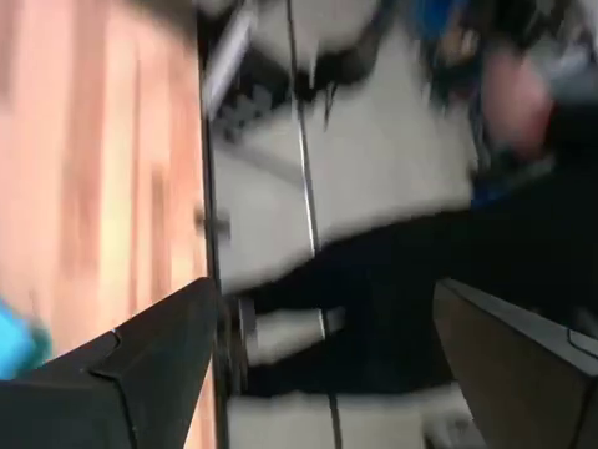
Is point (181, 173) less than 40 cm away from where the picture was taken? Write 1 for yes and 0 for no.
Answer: 0
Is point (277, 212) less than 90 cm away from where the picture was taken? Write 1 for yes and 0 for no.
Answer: 0
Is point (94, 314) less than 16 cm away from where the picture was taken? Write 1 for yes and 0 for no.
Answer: 0
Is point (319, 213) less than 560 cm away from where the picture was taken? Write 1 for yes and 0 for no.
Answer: 1
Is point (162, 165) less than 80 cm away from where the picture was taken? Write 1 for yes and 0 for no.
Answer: 1
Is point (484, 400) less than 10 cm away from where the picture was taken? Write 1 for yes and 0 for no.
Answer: 1
